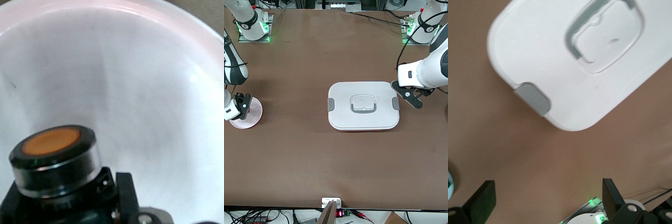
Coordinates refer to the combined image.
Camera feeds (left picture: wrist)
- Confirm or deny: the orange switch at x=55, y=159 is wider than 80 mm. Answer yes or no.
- No
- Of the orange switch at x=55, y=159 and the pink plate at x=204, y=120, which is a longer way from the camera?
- It would be the pink plate.
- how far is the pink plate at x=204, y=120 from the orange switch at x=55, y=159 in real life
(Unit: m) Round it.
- Somewhere around 0.08 m.
